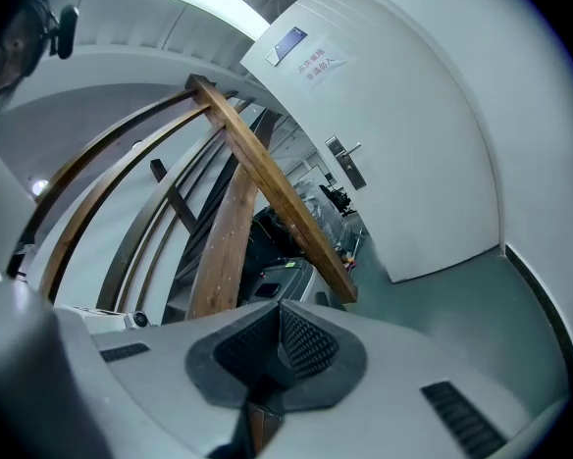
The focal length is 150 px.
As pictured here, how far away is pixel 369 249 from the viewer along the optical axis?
158.2 centimetres

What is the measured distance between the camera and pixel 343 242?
5.356 feet

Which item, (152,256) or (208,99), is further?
(152,256)

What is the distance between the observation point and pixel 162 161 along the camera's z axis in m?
1.660

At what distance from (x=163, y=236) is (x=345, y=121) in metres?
2.159

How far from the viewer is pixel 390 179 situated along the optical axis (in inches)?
28.19

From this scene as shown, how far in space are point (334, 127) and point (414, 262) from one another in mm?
1015

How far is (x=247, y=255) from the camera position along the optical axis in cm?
129.3

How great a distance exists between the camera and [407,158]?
61.9cm

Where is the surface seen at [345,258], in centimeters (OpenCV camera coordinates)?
(66.5, 32.2, 158.8)

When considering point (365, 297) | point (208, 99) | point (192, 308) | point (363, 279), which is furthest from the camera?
point (363, 279)

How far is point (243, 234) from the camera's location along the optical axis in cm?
76.8

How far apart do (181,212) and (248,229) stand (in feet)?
5.051

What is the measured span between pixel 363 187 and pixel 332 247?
51.2 cm

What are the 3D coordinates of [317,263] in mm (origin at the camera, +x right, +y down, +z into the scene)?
(232, 253, 1086)

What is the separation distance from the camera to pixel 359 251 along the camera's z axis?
1.671m

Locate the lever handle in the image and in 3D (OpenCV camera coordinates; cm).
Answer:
(353, 149), at (36.5, -43.0, 71.1)

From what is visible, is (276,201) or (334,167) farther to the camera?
(276,201)
